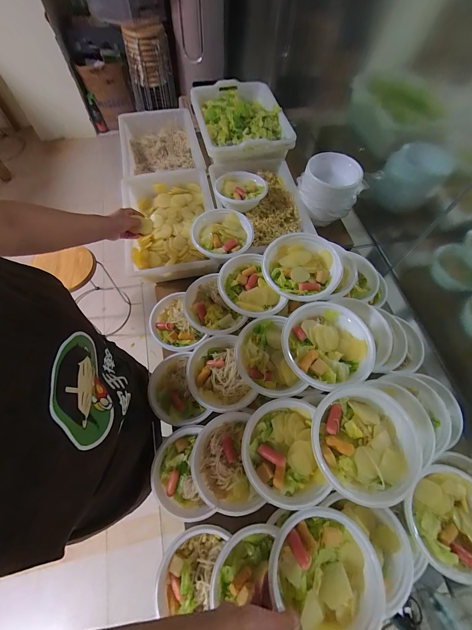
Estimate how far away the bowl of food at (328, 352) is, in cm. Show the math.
Edge pixels: (281, 345), (375, 345)
Actual size ≈ 18.1 cm
Size in the image = 375 − 281 = 94 px
Focal length ≈ 250 px
Depth = focal length × actual size ÷ size in the image = 250 × 18.1 ÷ 94 = 48.1 cm
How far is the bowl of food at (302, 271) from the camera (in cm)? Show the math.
Edge pixels: (262, 267), (343, 267)
Actual size ≈ 18.0 cm
Size in the image = 343 − 262 = 81 px
Depth = focal length × actual size ÷ size in the image = 250 × 18.0 ÷ 81 = 55.6 cm
